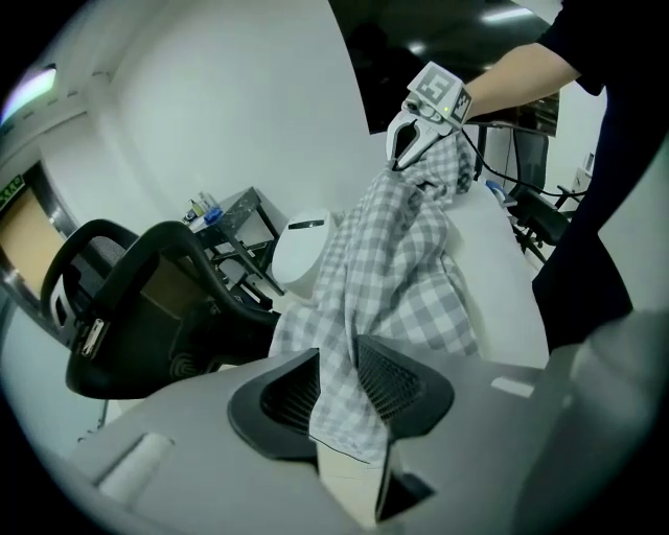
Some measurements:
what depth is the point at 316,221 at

Estimated at 109.4 centimeters.

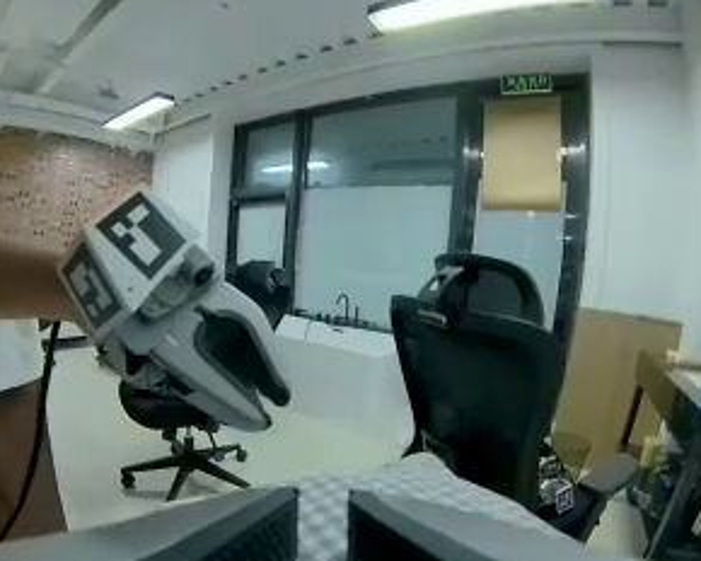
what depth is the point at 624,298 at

Estimated at 194.1 centimeters.

